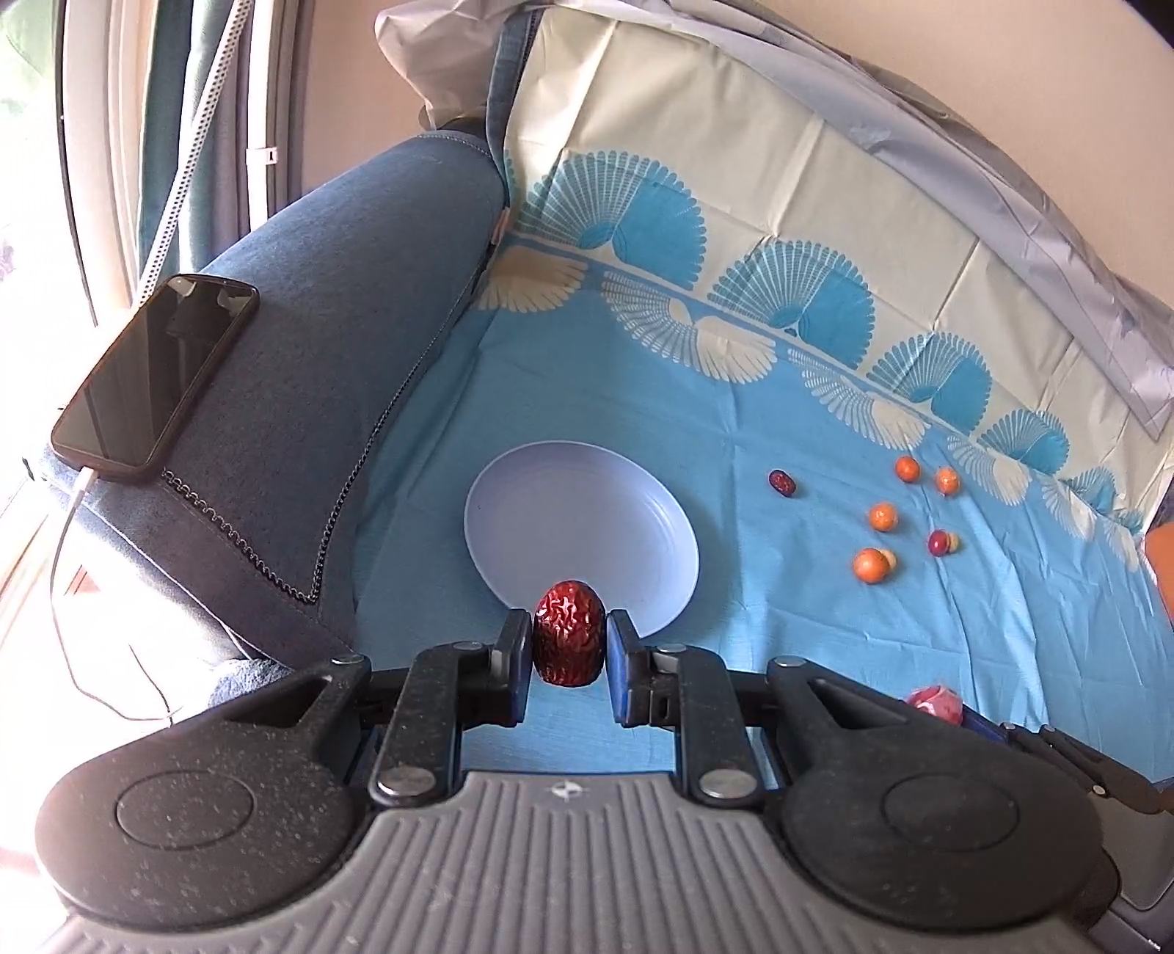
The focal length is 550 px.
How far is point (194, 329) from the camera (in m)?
0.269
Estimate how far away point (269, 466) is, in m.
0.283
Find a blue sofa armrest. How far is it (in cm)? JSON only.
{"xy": [353, 353], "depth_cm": 37.0}
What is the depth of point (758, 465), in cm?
60.6
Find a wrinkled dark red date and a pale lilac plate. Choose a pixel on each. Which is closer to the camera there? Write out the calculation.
Wrinkled dark red date: pixel (569, 632), depth: about 13.5 cm
Pale lilac plate: pixel (573, 514), depth: about 47.9 cm
Compare the depths: 13.5 < 47.9
Answer: wrinkled dark red date
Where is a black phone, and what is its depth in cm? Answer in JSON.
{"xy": [155, 375], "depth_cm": 24.0}
